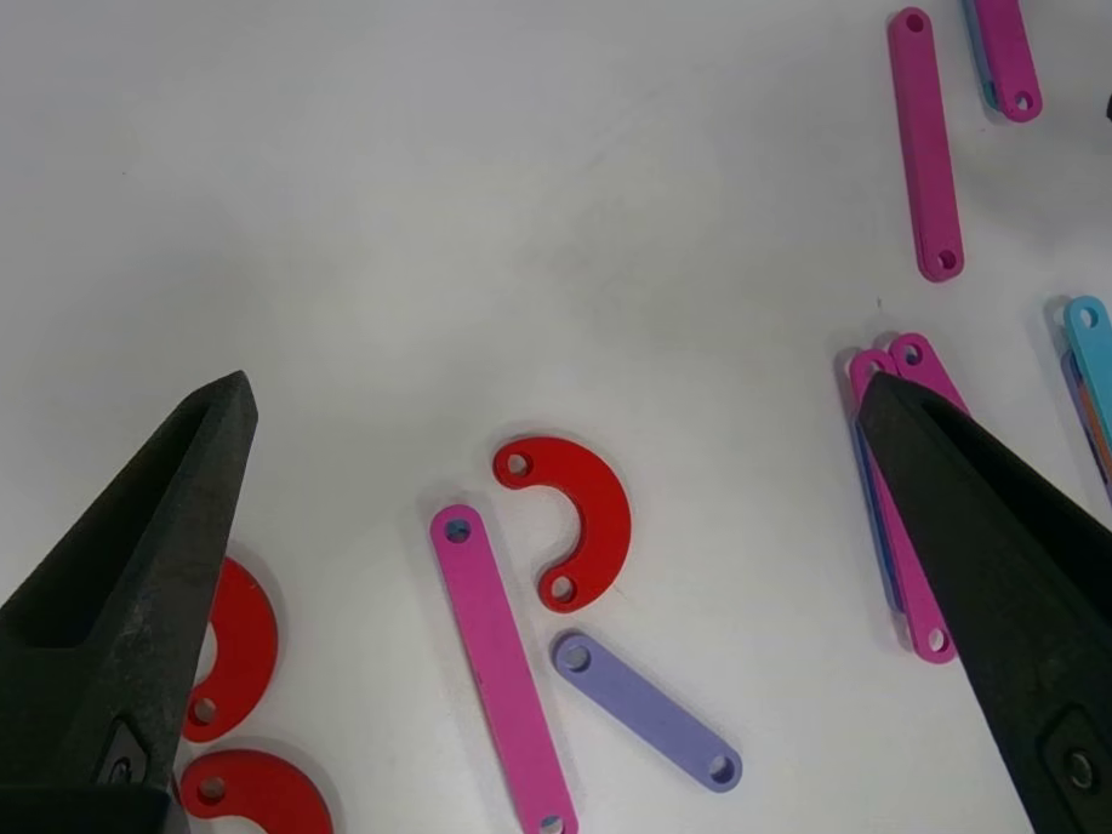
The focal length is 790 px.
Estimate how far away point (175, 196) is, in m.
0.302
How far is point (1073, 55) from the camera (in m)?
0.375
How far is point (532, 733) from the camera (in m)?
0.286
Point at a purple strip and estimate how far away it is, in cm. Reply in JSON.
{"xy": [643, 709], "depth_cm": 29.7}
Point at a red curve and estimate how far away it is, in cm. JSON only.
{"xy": [583, 514], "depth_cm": 30.3}
